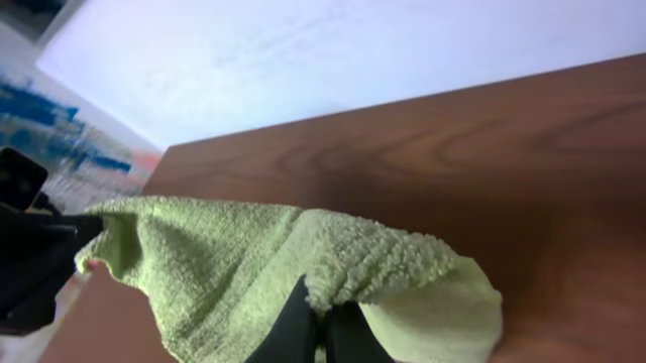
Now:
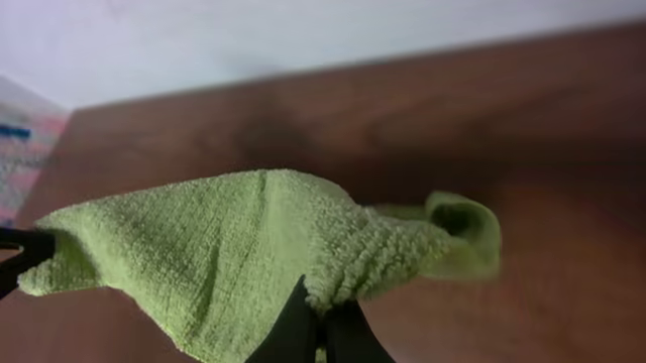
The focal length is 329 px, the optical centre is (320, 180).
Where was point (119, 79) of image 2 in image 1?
[211, 118]
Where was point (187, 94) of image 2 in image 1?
[267, 129]
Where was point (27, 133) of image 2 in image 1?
[128, 167]
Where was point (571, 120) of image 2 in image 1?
[637, 132]
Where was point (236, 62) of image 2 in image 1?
[314, 100]
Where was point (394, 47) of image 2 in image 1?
[457, 82]
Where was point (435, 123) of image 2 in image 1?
[499, 142]
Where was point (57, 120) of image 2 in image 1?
[151, 157]
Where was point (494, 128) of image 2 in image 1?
[557, 143]
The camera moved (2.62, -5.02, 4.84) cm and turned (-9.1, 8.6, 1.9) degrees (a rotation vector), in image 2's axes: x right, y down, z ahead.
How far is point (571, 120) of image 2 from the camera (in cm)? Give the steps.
Match in image 1: (637, 132)
Lens distortion: small
With the camera's turn undone = (637, 132) rotated by (9.1, -8.6, -1.9) degrees = (560, 77)
Disparity in y = 77 - 120 = -43 px
Pixels from centre = 77 - 180 = -103 px
Depth = (focal length * move down - pixels from centre * move ahead) / disparity = (329 * (-5.02) - (-103) * 4.84) / (-43) = (-1651.58 - (-498.52)) / (-43) = -1153.06 / (-43) = 26.8 cm
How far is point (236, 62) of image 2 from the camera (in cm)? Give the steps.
Match in image 1: (314, 100)
Lens distortion: small
With the camera's turn undone = (314, 100) rotated by (9.1, -8.6, -1.9) degrees = (259, 41)
Disparity in x = 259 - 236 = 23 px
Pixels from centre = 259 - 320 = -61 px
Depth = (focal length * move right - pixels from centre * move ahead) / disparity = (329 * 2.62 - (-61) * 4.84) / 23 = (861.98 - (-295.24)) / 23 = 1157.22 / 23 = 50.3 cm
